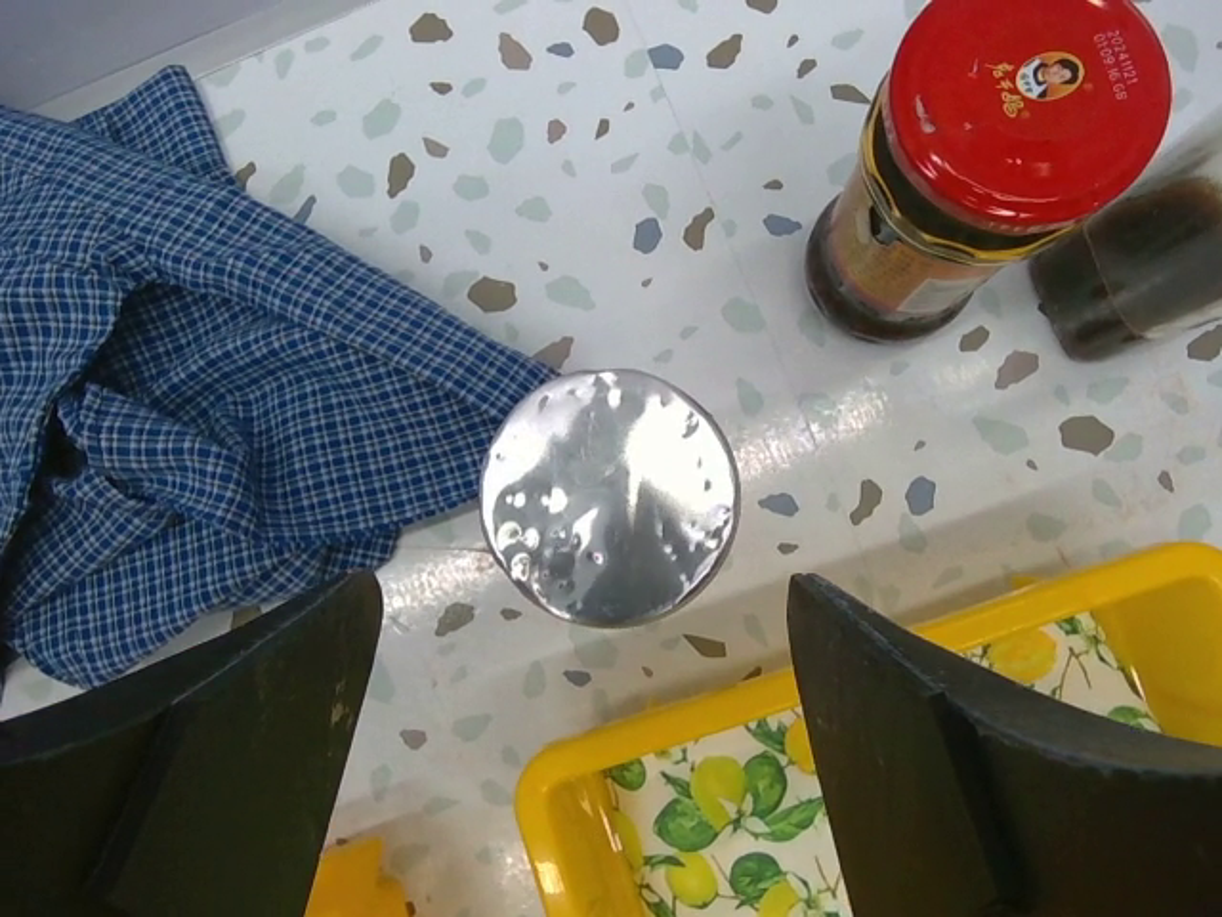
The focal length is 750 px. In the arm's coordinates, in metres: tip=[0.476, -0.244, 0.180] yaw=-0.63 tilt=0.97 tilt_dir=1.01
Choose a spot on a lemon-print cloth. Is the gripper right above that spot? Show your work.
Lemon-print cloth: pixel (718, 820)
Going straight down, the gripper lands at: (589, 585)
Error right in the image ~ 0.033 m
Error up in the image ~ -0.094 m
Image right, in the arm's axes = (cos(yaw), sin(yaw)) = (cos(-0.63), sin(-0.63)) = (0.808, -0.589)
Image up, in the arm's axes = (-sin(yaw), cos(yaw)) = (0.589, 0.808)
Move = error right * image right + error up * image up = 0.033 * (0.808, -0.589) + (-0.094) * (0.589, 0.808) = (-0.029, -0.095) m
New position = tip + move = (0.476, -0.244) + (-0.029, -0.095) = (0.447, -0.339) m
Length of the move = sqrt((-0.029)**2 + (-0.095)**2) = 0.099 m
Lined up (within 0.02 m)? 0.099 >= 0.02, so no
